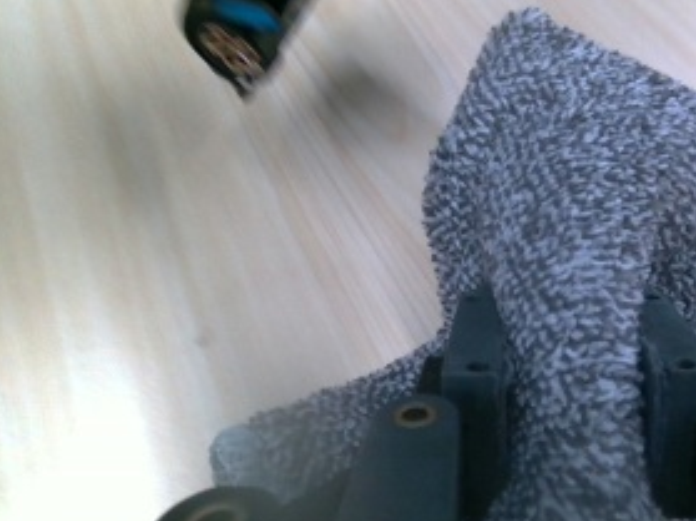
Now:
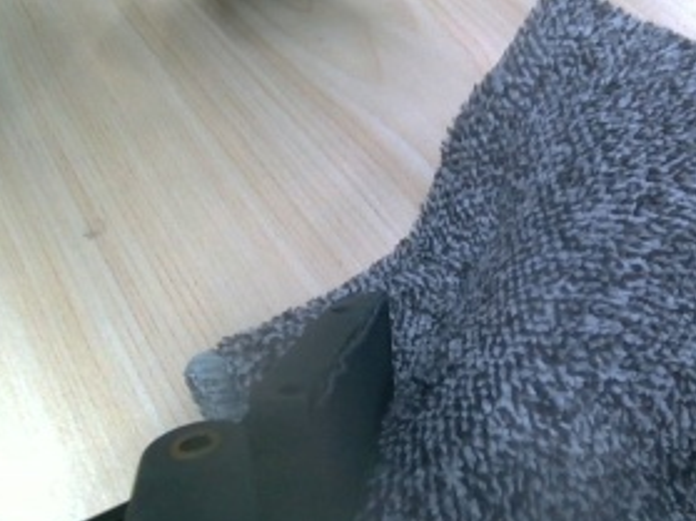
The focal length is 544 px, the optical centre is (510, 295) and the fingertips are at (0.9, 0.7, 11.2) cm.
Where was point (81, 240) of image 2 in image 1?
[193, 347]
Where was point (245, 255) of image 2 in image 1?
[315, 366]
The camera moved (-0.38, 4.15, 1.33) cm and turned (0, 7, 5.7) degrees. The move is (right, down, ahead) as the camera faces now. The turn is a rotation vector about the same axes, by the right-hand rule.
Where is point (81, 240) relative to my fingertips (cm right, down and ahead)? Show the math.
Match in image 1: (193, 347)
Lens distortion: small
Corrected for the turn = (193, 347) rotated by (0, -7, -5.7) degrees = (104, 389)
Parallax in y = 389 − 240 = 149 px
Pixels from centre = 389 − 295 = 94 px
Depth = (focal length × move down − pixels from centre × move ahead) / parallax = (544 × 4.15 − 94 × 1.33) / 149 = (2257.6 − 125.02) / 149 = 2132.58 / 149 = 14.3 cm
Right of the camera = (x − centre x) × depth / focal length = (81 − 510) × 14.3 / 544 = -11.3 cm
Down from the camera = (y − centre y) × depth / focal length = (240 − 295) × 14.3 / 544 = -1.4 cm
From the fingertips = (right, down, depth) − fingertips = (-11.3, -1.4, 14.3) − (0.9, 0.7, 11.2) = (-12.2, -2.1, 3.1) cm
If I closed now, would that point be between the fingertips? no
